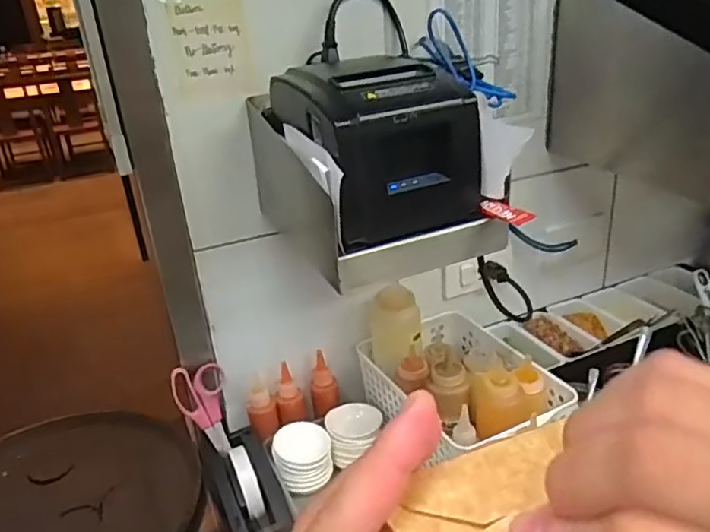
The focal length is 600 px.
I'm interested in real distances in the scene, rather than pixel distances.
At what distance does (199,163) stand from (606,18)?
543mm

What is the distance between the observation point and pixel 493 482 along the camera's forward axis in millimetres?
182

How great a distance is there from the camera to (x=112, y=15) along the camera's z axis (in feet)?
1.928

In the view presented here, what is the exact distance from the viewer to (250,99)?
26.45 inches

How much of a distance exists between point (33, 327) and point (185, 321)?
1.734m

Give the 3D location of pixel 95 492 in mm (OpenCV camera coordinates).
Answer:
(-357, 312, 821)

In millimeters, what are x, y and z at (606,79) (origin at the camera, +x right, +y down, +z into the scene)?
(337, -250, 802)

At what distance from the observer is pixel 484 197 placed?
0.579 m

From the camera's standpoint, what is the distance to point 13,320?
2.199 meters

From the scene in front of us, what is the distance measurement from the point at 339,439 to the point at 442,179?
0.413 meters

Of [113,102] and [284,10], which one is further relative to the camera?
[284,10]

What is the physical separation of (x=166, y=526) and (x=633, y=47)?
84.0 cm

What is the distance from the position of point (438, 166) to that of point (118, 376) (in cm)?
192.0

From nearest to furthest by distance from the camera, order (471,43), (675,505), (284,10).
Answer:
1. (675,505)
2. (284,10)
3. (471,43)

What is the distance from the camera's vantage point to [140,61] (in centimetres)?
61.4

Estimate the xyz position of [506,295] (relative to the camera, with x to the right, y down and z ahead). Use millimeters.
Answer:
(218, 42, 858)

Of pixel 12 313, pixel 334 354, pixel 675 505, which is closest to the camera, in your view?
pixel 675 505

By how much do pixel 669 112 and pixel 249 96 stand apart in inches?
19.39

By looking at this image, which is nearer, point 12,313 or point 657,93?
point 657,93

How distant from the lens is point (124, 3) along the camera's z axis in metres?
0.591

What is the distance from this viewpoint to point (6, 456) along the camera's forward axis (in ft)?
2.933

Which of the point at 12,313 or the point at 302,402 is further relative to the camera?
the point at 12,313

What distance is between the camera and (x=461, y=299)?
0.885 metres
